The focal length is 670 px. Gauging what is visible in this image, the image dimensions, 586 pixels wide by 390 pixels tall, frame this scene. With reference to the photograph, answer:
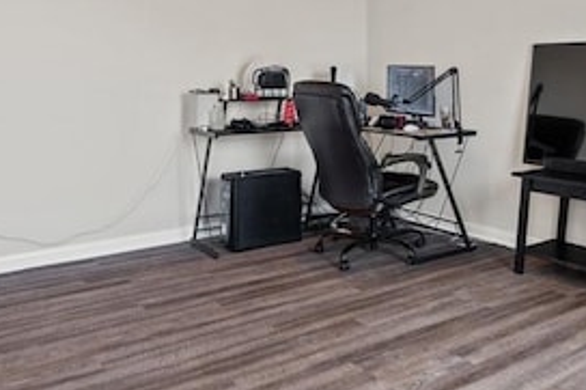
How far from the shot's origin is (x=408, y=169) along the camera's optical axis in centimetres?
516

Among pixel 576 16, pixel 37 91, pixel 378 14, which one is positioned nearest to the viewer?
pixel 576 16

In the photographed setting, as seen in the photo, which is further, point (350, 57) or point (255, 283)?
point (350, 57)

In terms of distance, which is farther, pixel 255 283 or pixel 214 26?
pixel 214 26

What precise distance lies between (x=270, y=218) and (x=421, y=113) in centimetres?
137

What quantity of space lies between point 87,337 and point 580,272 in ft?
8.54

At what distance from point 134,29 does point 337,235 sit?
202 centimetres

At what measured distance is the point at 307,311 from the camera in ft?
11.9

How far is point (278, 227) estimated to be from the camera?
16.3 ft

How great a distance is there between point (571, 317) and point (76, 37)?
11.5 feet

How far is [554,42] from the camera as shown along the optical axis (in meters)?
4.02

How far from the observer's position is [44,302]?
4.06 meters

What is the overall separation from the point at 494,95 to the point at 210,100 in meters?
2.04

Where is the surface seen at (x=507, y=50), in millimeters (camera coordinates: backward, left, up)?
(-4381, -1470, 985)

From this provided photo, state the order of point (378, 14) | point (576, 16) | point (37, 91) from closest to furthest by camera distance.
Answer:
point (576, 16) → point (37, 91) → point (378, 14)

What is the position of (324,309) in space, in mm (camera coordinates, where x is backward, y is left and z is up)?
(-3626, -184, -572)

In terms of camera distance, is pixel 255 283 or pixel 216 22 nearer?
pixel 255 283

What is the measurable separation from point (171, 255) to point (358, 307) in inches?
66.7

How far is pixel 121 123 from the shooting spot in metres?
4.89

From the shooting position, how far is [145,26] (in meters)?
4.84

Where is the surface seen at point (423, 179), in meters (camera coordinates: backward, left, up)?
(-4.38, -0.86, 0.10)

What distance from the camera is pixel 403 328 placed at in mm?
3287

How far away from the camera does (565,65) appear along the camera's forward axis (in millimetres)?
3866
